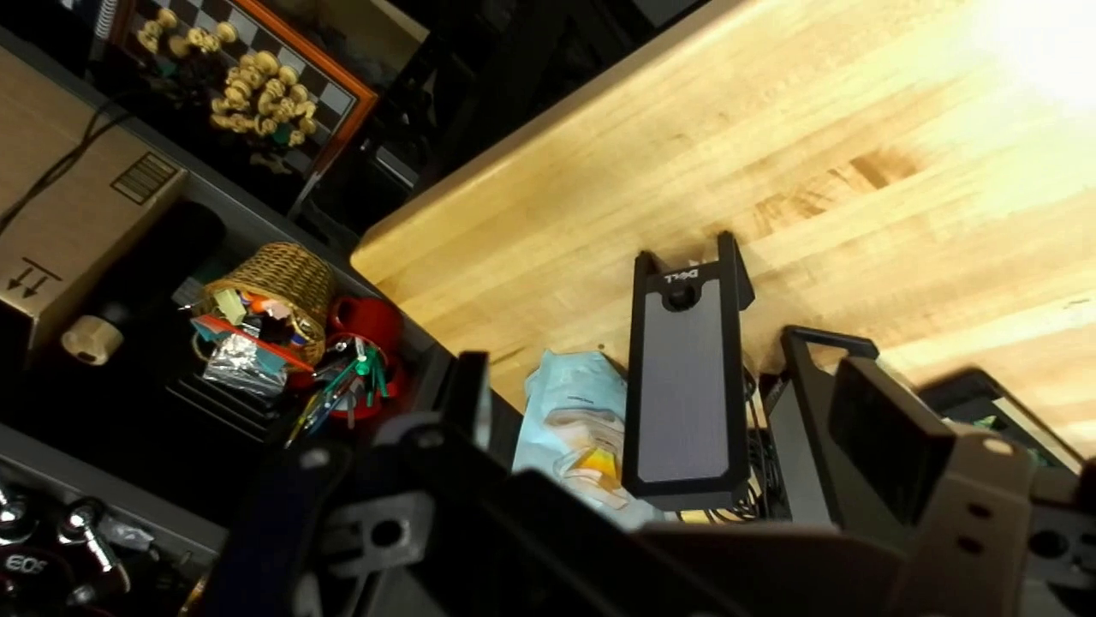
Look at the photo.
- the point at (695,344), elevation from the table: 8.9 cm
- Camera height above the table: 32.8 cm
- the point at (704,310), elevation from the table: 6.6 cm
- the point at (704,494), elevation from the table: 17.2 cm
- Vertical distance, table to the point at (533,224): 0.0 cm
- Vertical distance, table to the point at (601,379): 1.6 cm
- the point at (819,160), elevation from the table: 0.0 cm
